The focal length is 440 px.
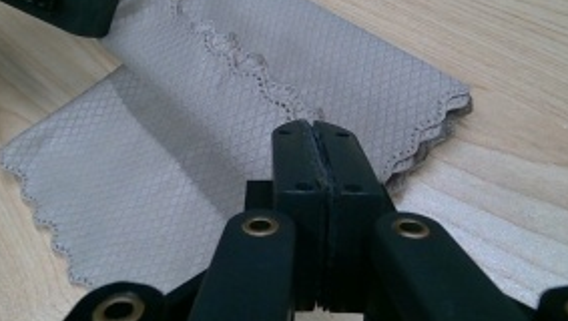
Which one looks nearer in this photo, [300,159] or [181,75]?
[300,159]

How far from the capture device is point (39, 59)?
20.5cm

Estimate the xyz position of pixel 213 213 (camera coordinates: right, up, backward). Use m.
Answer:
(-0.023, -0.017, -0.142)

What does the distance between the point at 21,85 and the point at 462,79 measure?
0.629 feet

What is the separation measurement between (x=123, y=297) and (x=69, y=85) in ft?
0.53

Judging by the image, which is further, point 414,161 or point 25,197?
point 25,197

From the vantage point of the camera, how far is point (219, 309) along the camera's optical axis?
0.181 ft

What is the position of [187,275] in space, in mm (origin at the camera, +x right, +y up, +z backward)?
(-28, -33, -127)

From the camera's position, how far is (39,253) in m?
0.15

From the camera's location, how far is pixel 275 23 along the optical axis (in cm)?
17.9

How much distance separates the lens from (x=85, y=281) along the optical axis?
14.0 centimetres

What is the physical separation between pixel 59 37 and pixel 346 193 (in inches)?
7.70

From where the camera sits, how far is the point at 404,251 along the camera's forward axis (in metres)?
0.07

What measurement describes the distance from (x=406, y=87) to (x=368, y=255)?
0.08m

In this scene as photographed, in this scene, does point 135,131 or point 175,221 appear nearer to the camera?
point 175,221

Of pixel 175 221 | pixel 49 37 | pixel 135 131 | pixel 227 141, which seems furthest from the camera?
pixel 49 37

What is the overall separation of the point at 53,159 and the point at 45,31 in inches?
3.48

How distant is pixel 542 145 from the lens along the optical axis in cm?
14.3

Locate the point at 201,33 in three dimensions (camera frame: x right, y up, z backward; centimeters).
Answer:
(-2.9, 4.4, -14.9)

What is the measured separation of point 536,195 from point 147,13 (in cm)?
14.5

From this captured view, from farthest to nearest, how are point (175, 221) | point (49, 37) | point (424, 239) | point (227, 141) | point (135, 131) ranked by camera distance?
point (49, 37) > point (135, 131) > point (175, 221) > point (227, 141) > point (424, 239)

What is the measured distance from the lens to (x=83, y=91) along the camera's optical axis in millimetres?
189

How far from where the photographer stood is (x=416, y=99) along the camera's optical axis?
142mm
